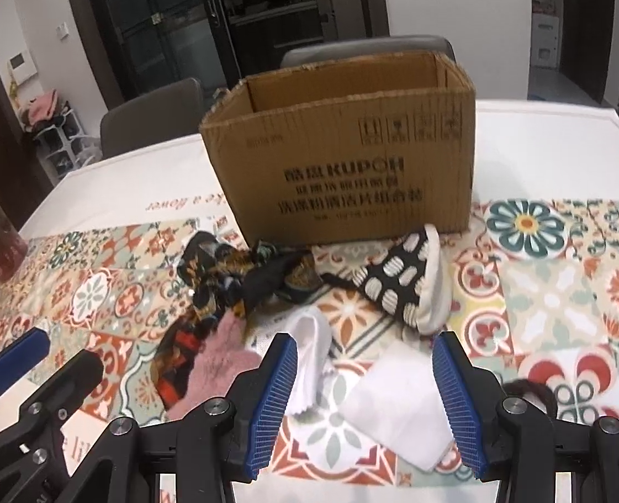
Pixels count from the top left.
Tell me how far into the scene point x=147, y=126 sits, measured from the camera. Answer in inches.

The camera is separated from point x=147, y=126 by 29.6 in.

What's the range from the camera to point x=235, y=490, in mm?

Relative to the camera, point x=235, y=490 sits at a depth of 202 mm.

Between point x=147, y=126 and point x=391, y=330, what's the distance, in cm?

From point x=147, y=126 to point x=391, y=330 it is 78.0 cm.

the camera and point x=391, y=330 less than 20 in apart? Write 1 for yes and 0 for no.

1

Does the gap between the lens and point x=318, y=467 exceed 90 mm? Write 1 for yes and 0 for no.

1

